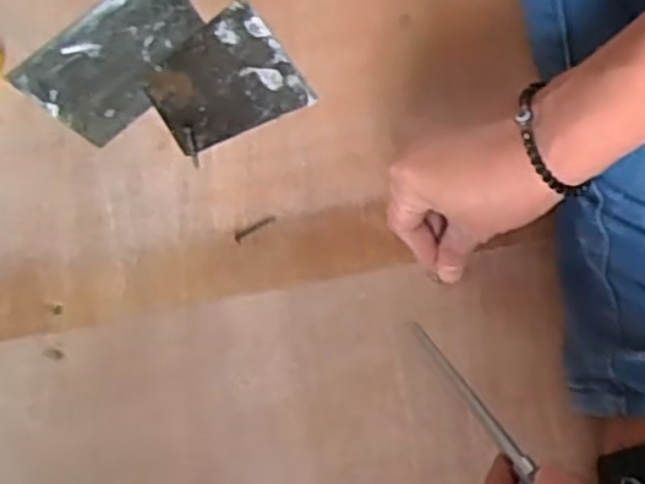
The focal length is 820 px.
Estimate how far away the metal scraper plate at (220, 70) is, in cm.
59.2
